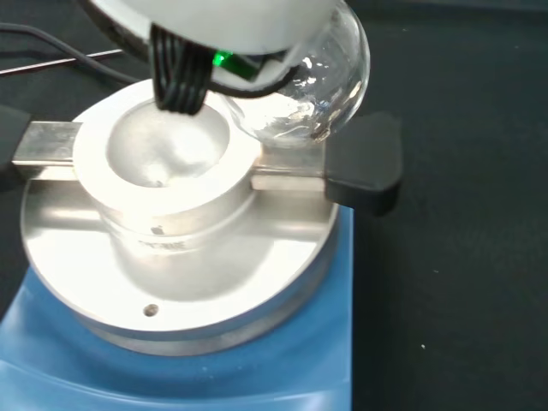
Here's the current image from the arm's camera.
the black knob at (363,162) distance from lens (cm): 21.0
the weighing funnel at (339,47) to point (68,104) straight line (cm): Weighing funnel not visible
